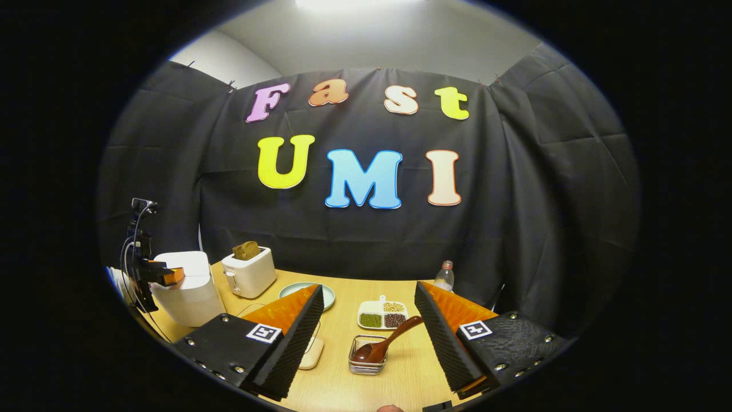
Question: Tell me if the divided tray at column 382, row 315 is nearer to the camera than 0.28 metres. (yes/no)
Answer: no

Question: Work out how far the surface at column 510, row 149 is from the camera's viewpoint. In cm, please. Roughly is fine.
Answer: approximately 64 centimetres

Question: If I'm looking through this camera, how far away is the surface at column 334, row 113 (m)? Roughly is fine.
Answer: approximately 0.83 metres

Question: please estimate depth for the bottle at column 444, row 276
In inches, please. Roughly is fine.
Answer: approximately 18 inches

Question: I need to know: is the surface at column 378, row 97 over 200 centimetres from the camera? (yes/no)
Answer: no

